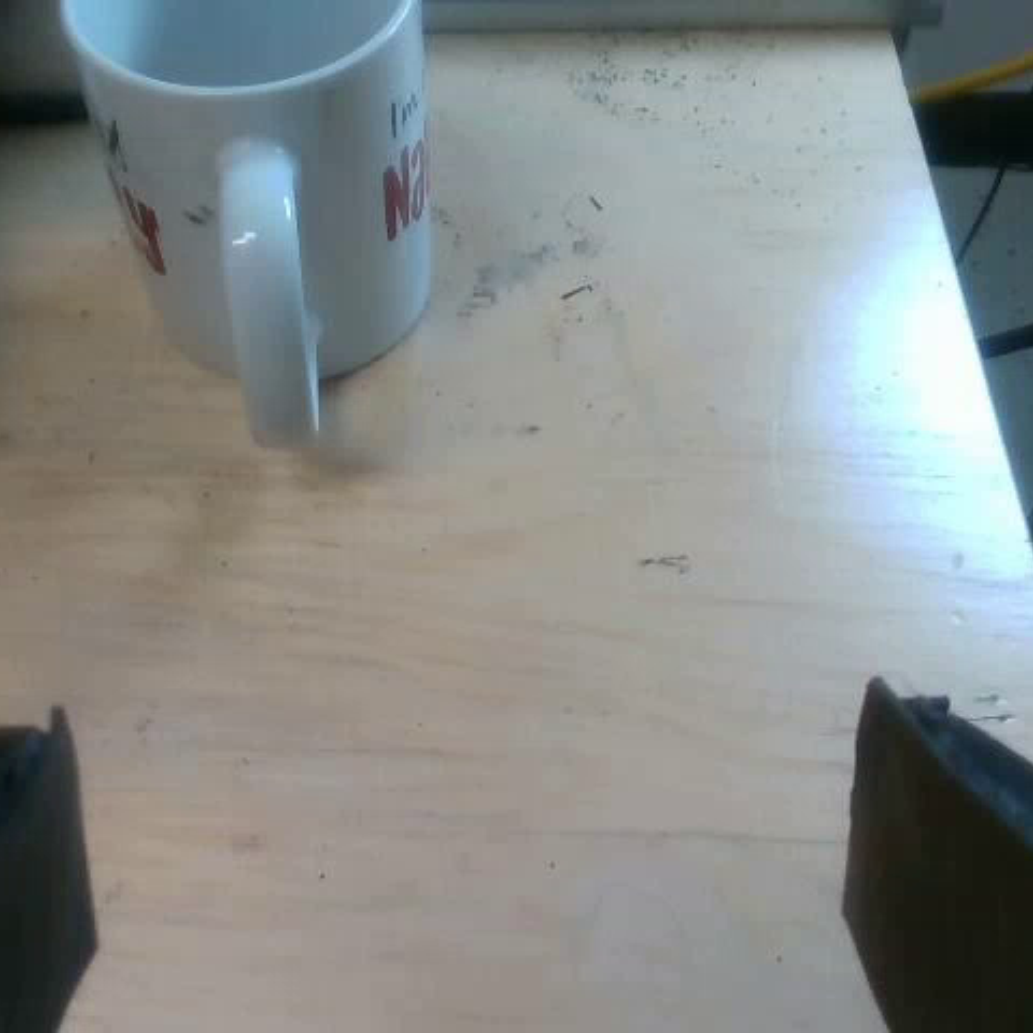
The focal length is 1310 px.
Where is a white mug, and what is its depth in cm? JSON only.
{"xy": [267, 173], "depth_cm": 28.3}
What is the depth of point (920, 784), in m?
0.10
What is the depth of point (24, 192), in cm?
40.1
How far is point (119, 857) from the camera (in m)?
0.28
